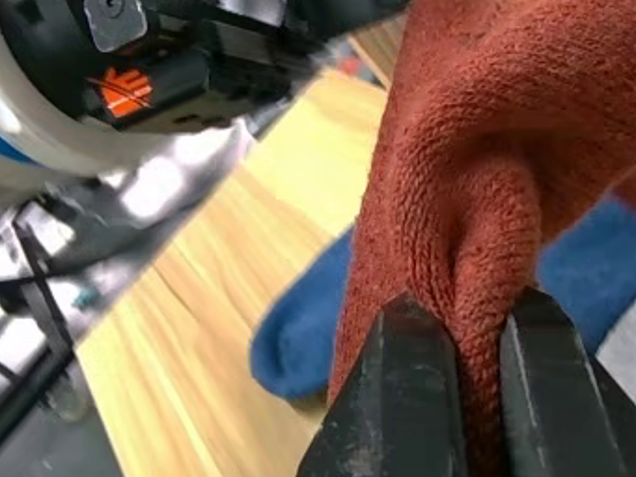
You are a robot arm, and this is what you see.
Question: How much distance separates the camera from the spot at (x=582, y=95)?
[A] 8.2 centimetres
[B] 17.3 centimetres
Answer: A

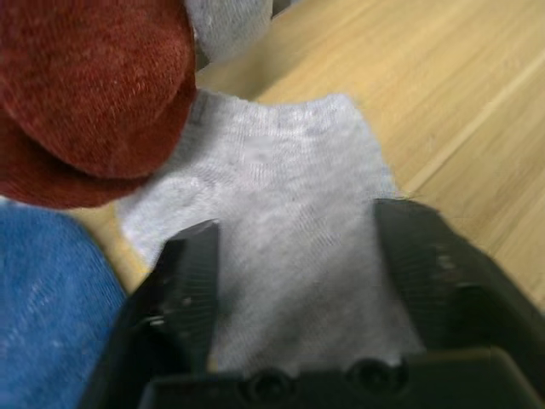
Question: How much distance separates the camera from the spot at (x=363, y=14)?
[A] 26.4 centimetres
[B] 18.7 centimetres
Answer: B

